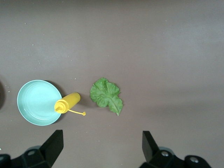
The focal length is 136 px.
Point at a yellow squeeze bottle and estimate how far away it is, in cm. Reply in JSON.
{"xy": [68, 102], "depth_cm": 45.4}
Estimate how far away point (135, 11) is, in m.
0.52
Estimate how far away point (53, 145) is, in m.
0.12
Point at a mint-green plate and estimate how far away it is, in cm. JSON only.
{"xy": [37, 102], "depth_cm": 58.4}
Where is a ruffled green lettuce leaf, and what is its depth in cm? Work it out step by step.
Location: (106, 95)
Edges: (91, 87), (122, 102)
Size in the image = sqrt((122 - 91)^2 + (102 - 87)^2) = 34 px
Real size: about 14.2 cm
Depth = focal length * real size / size in the image = 136 * 14.2 / 34 = 56.8 cm
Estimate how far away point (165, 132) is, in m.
0.58
